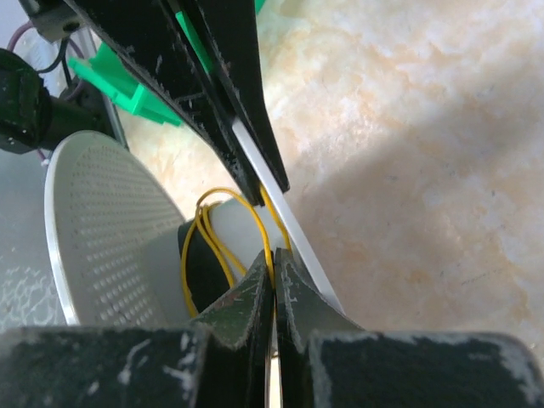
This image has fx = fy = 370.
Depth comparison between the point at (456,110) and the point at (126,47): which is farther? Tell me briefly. The point at (456,110) is further away.
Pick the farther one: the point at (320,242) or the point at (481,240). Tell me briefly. The more distant is the point at (320,242).
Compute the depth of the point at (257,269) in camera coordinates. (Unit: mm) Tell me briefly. It's 119 mm away.
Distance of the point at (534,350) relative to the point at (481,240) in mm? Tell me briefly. approx 68 mm
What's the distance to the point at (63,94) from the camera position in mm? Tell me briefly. I'd say 496 mm.
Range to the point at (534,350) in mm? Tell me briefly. Approximately 205 mm.
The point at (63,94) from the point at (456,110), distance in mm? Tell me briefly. 481 mm or so.
